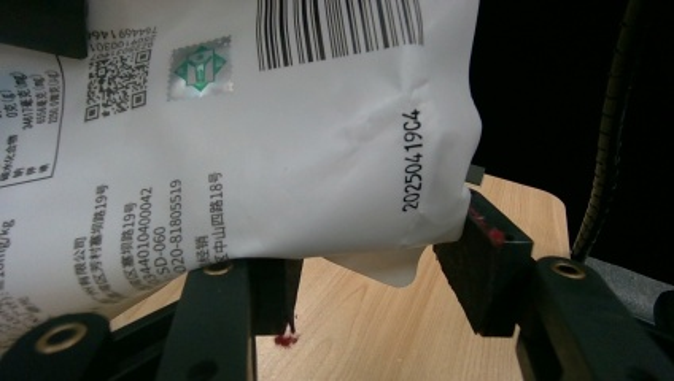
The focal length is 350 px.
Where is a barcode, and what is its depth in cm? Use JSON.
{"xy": [312, 30], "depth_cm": 6.3}
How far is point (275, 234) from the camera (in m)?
0.062
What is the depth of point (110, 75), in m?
0.065
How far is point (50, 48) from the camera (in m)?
0.063
